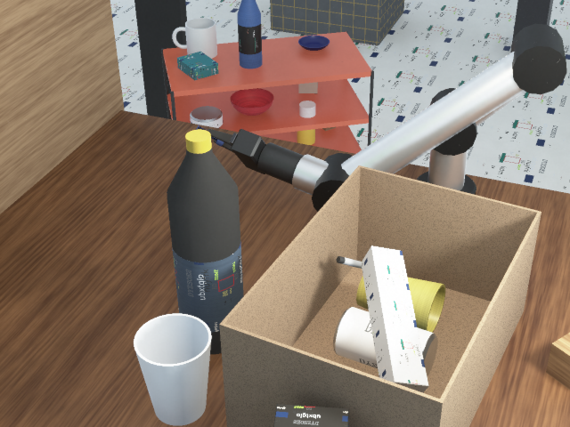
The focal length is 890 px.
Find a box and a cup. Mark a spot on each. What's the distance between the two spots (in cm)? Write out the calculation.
Box: pixel (393, 319), depth ≈ 110.8 cm
Cup: pixel (179, 381), depth ≈ 104.0 cm
Difference in the image plane ≈ 26.4 cm
Depth difference = 110.8 - 104.0 = 6.8 cm
Straight-line distance = sqrt(difference in the image plane^2 + depth difference^2) = sqrt(26.4^2 + 6.8^2) = 27.3 cm
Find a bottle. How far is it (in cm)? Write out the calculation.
Pixel: (205, 236)
Edge pixels: (172, 245), (240, 238)
Size in the image = sqrt((240 - 172)^2 + (245 - 238)^2) = 68 px
Physical size ≈ 8.4 cm
Distance = focal length * physical size / size in the image = 890 * 8.4 / 68 = 109.9 cm
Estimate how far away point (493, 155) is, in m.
3.294
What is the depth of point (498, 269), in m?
1.243
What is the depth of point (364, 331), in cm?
113.8
